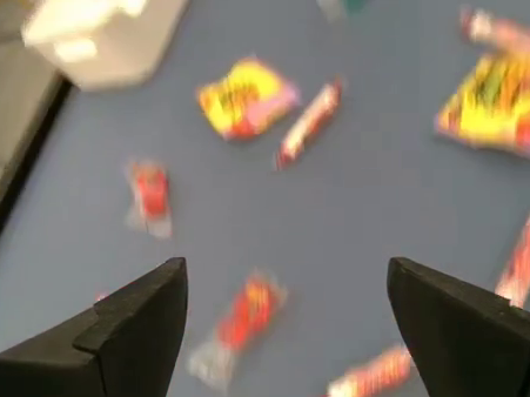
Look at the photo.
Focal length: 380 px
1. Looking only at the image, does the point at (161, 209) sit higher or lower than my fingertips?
Higher
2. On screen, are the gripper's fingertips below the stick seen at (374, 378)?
No
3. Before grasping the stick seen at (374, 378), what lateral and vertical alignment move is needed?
5.4 cm to the right / 9.6 cm down
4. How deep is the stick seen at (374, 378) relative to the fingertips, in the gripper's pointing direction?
Roughly 6.4 cm
